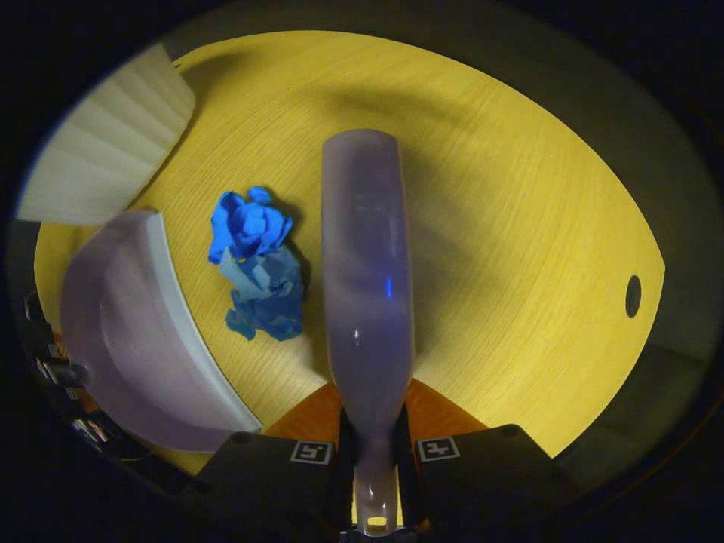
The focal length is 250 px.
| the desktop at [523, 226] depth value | 5.4 in |
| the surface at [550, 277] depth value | 5.5 in |
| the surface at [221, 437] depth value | 6.2 in |
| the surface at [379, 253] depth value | 3.2 in |
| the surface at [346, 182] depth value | 3.2 in |
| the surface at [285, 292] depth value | 5.1 in |
